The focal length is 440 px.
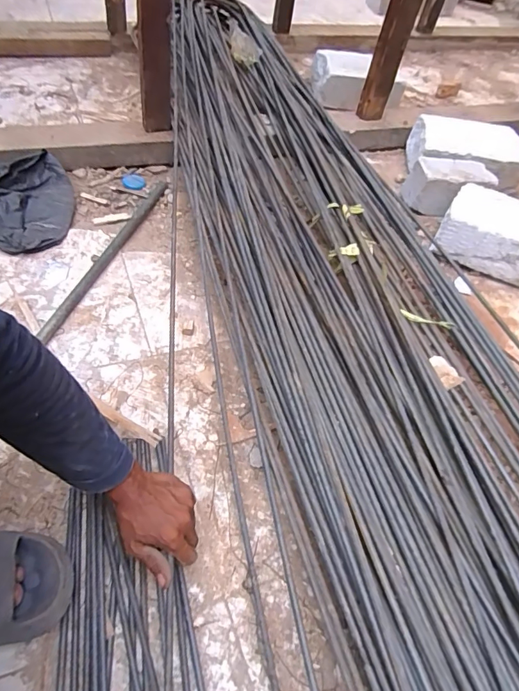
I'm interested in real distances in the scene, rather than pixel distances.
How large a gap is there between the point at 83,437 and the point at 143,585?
21.4cm

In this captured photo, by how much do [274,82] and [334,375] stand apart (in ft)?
3.50

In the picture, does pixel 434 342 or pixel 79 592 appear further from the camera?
pixel 434 342

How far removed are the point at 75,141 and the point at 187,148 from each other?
27.2 centimetres

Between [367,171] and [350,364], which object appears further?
[367,171]

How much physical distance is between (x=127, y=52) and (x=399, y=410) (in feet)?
5.52

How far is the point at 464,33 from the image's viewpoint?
2.23 metres

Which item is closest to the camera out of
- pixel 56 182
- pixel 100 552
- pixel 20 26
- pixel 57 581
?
pixel 57 581

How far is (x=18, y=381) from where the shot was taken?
40.0 cm

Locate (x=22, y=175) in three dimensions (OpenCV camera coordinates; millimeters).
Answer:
(-538, -383, 989)

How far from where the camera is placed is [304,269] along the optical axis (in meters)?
0.82

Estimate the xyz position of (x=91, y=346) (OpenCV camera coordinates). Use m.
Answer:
(-0.296, 0.003, 0.764)

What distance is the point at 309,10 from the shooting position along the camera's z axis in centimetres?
236.6

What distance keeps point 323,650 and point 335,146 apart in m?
1.14

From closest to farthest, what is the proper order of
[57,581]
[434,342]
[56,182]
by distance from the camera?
[57,581], [434,342], [56,182]

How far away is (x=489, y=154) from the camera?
1277 mm

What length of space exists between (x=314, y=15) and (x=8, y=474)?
257.2 centimetres

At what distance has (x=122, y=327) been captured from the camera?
2.631 feet

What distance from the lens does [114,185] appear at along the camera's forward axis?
1100 millimetres

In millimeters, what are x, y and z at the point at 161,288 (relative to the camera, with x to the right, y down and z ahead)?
(-198, -112, 883)

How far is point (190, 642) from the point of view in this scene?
1.635 ft

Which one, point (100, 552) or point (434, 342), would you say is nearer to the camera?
point (100, 552)

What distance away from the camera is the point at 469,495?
0.57m
